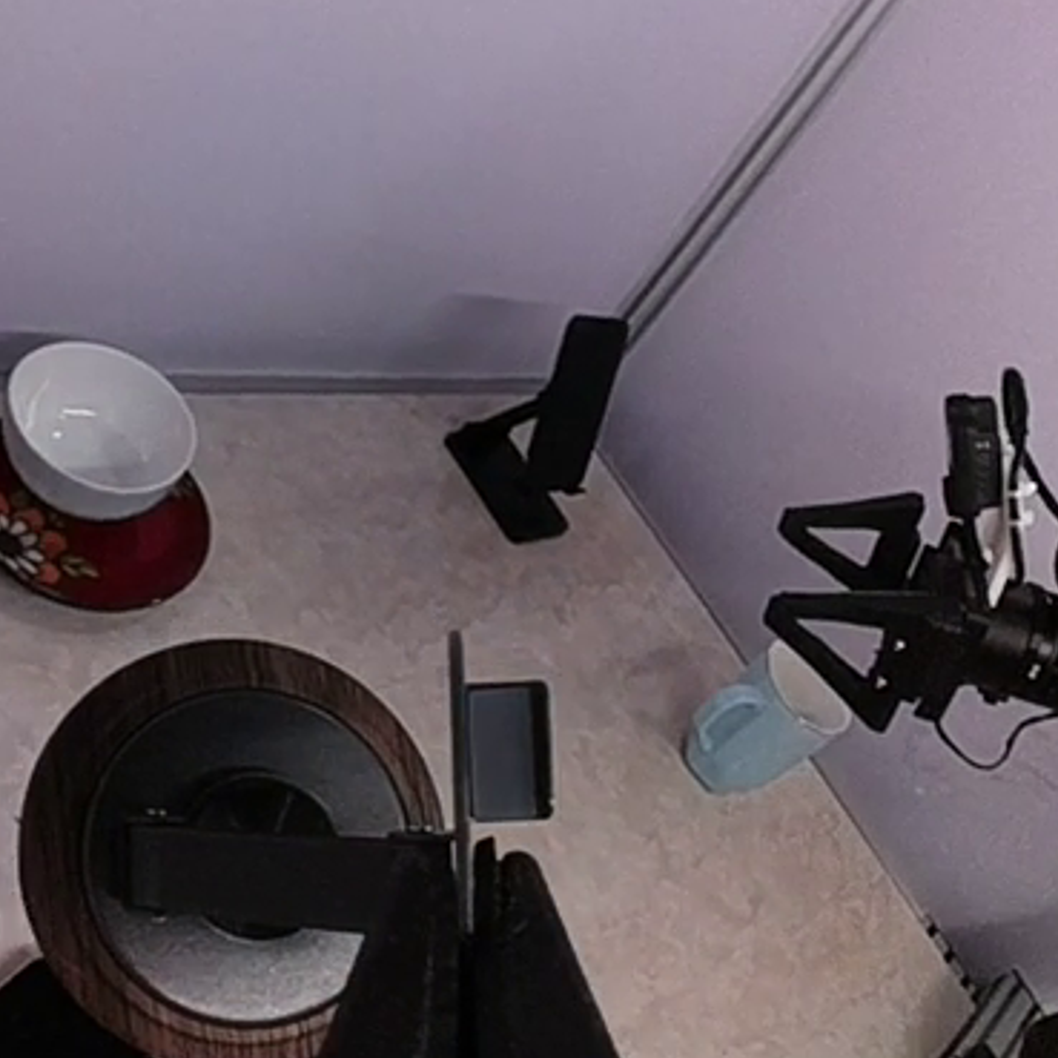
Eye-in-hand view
> is the white bowl at column 98, row 431 thinner than 6 inches across
Yes.
> Need depth of the white bowl at column 98, row 431 from the camera.
24.0 inches.
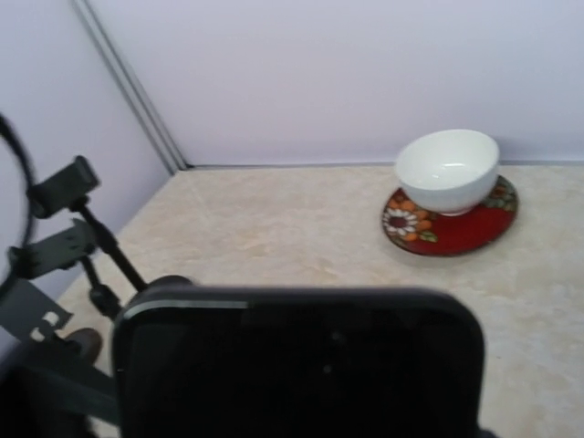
> Need depth of the black phone at column 212, row 360 from the camera.
3.2 inches.
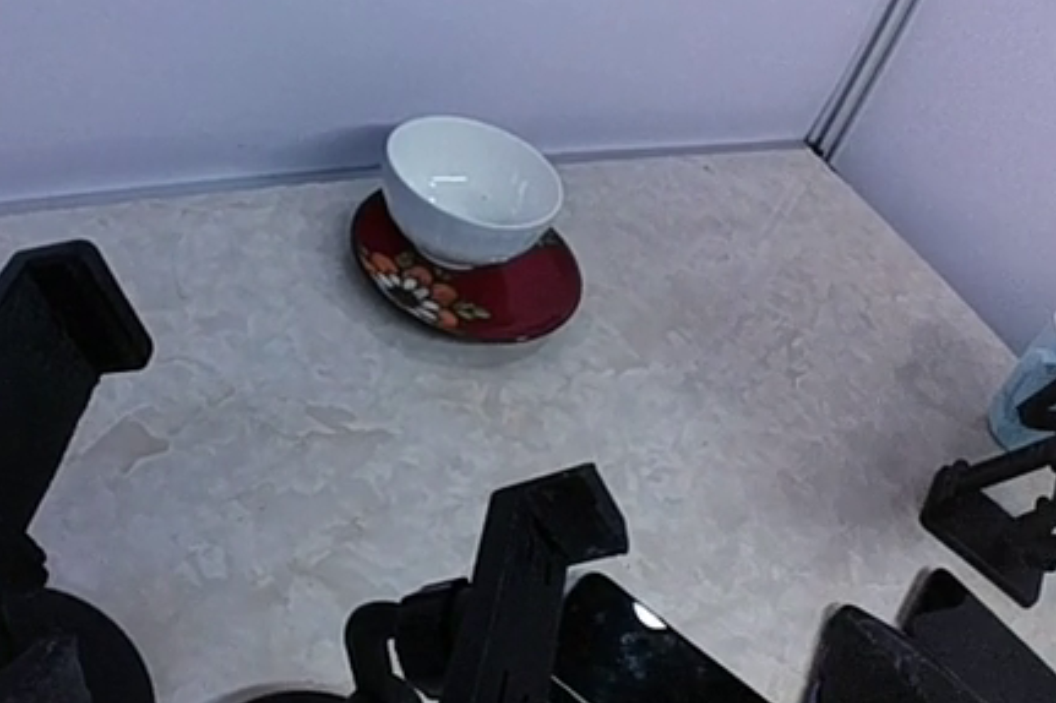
> Need depth of the white bowl at column 456, row 180 from the camera.
23.4 inches.
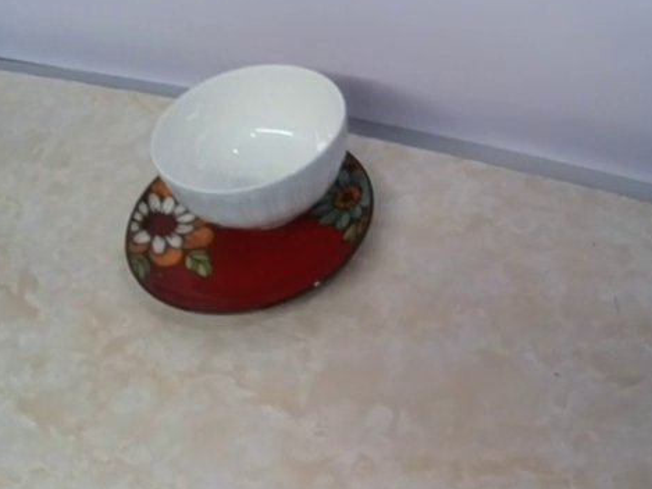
> Need depth of the red plate at column 195, row 264 from the camera.
17.0 inches.
